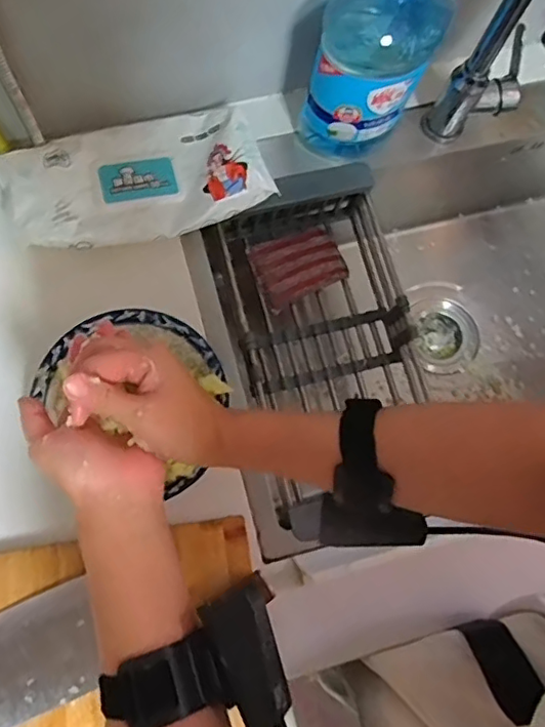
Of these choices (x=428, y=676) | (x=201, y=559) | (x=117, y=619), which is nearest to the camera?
(x=117, y=619)

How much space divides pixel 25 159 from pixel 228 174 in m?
0.208

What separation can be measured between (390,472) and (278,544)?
0.804 ft

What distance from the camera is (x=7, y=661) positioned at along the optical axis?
0.503m

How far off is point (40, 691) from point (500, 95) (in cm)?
74.0

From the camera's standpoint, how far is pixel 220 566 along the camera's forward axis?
21.44 inches

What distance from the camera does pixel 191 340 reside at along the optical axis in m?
0.552

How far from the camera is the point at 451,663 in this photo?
0.453m

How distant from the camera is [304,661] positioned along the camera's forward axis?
1.836ft

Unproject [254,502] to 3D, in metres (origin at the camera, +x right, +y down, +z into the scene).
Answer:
(-0.019, 0.136, 0.581)

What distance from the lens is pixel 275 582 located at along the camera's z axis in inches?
22.10

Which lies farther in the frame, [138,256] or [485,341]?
[485,341]

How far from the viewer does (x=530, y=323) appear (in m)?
0.873

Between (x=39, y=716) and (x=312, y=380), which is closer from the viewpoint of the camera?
(x=39, y=716)

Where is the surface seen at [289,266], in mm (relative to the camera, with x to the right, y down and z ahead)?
(20, -121, 710)

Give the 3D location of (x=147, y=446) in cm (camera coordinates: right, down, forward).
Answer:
(-8.2, 5.3, 37.5)

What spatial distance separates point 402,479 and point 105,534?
180 mm

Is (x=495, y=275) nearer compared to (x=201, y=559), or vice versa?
(x=201, y=559)

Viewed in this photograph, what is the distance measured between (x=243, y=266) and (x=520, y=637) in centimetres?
46.9

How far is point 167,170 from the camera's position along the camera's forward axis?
1.987 ft

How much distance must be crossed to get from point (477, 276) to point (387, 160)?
10.01 inches

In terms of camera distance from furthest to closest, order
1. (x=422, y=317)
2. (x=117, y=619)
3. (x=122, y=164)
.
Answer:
1. (x=422, y=317)
2. (x=122, y=164)
3. (x=117, y=619)

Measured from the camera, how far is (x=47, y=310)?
1.939 ft
